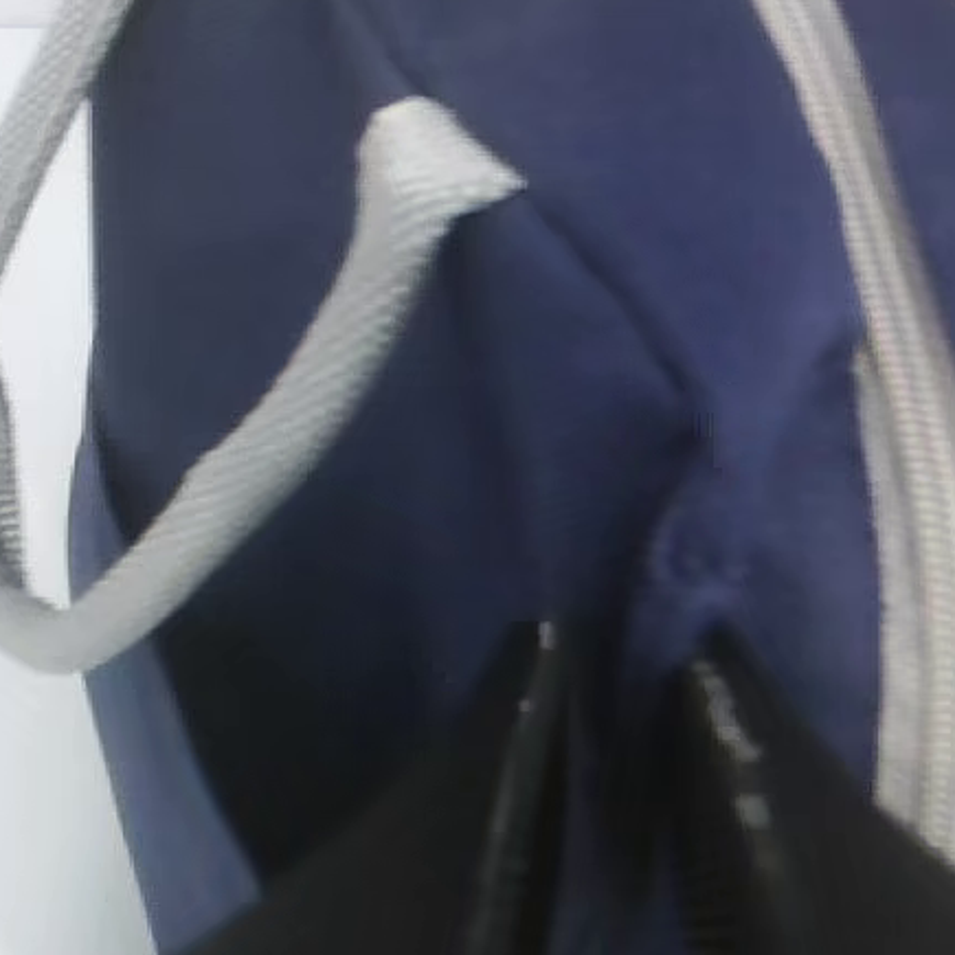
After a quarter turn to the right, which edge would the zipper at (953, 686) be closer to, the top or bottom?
Bottom

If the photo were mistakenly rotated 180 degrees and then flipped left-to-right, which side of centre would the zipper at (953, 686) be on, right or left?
Right

